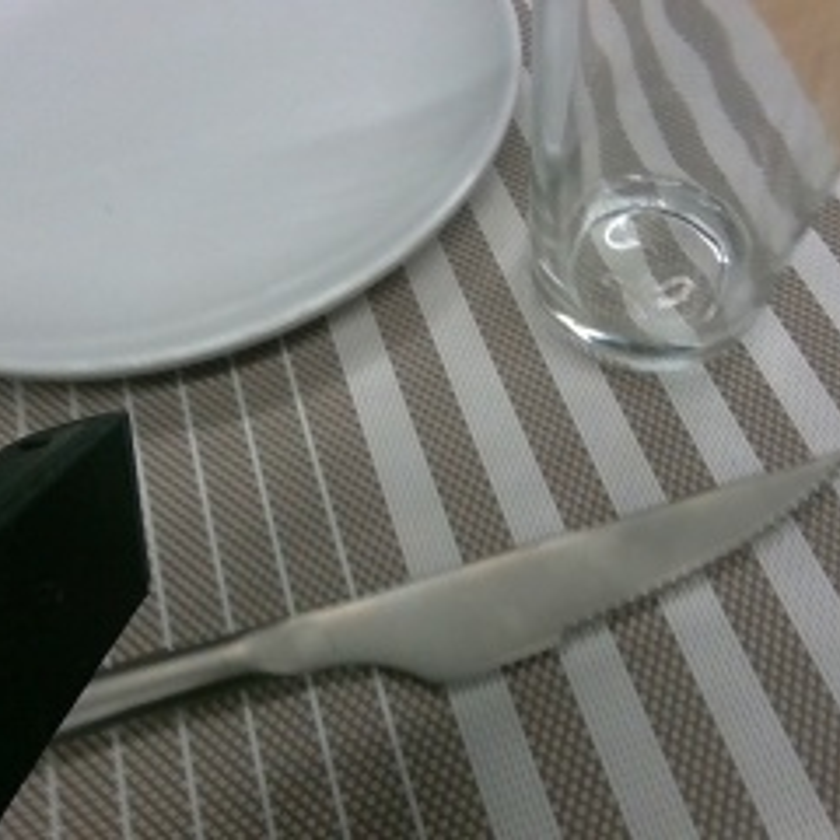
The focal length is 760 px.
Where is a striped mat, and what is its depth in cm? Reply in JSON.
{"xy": [757, 736], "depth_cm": 14.0}
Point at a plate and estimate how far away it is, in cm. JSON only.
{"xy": [138, 180], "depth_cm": 20.9}
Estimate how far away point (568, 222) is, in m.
0.146
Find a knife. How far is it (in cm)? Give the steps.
Location: (474, 607)
Edge pixels: (447, 571), (479, 678)
Span in pixels = sqrt((479 - 447)**2 + (678 - 571)**2) = 112 px
Physical span ~ 2.1 cm
Depth = focal length * physical span / span in pixels = 760 * 2.1 / 112 = 14.2 cm
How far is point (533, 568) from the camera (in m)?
0.151
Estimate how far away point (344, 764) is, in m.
0.141
